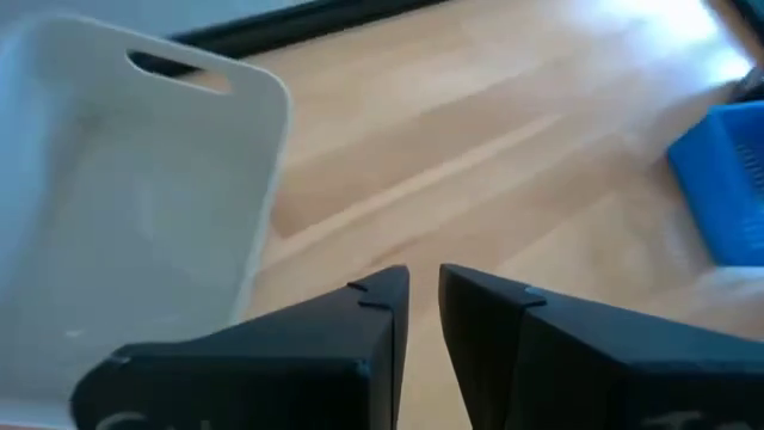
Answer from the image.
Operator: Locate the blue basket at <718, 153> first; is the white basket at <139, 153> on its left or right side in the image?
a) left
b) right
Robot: a
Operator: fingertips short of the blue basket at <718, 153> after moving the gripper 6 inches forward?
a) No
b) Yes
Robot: b
